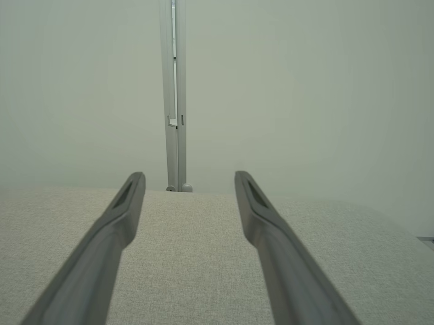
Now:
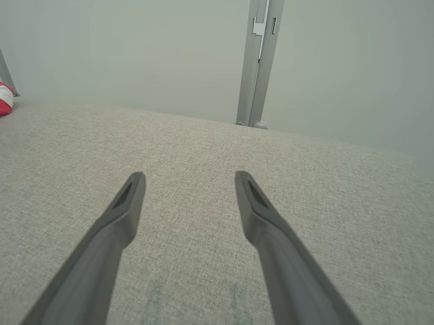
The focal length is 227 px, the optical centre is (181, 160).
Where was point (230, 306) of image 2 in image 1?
[149, 287]
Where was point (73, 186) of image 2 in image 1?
[53, 247]
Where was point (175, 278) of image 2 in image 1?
[121, 281]
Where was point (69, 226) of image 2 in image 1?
[57, 269]
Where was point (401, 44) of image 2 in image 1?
[259, 128]
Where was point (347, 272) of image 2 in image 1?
[205, 263]
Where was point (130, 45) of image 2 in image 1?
[77, 135]
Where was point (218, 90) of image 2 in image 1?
[150, 164]
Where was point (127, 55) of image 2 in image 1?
[75, 142]
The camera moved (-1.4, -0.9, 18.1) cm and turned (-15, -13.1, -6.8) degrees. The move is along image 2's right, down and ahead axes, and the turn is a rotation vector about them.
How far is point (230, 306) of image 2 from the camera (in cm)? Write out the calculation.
Match in image 1: (149, 287)
Lens distortion: small
Without the rotation = (149, 287) rotated by (15, 13.1, 6.8) degrees = (192, 215)
Disparity in y = 215 - 306 = -91 px
Pixels from centre = 215 - 160 = 55 px
Depth = (focal length * move down - pixels from centre * move ahead) / disparity = (227 * (-0.9) - 55 * 18.1) / (-91) = (-204.3 - 995.5) / (-91) = -1199.8 / (-91) = 13.2 cm
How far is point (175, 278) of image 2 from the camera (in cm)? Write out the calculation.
Match in image 1: (121, 281)
Lens distortion: small
Without the rotation = (121, 281) rotated by (15, 13.1, 6.8) degrees = (168, 206)
Disparity in y = 206 - 278 = -72 px
Pixels from centre = 206 - 160 = 46 px
Depth = (focal length * move down - pixels from centre * move ahead) / disparity = (227 * (-0.9) - 46 * 18.1) / (-72) = (-204.3 - 832.6) / (-72) = -1036.9 / (-72) = 14.4 cm
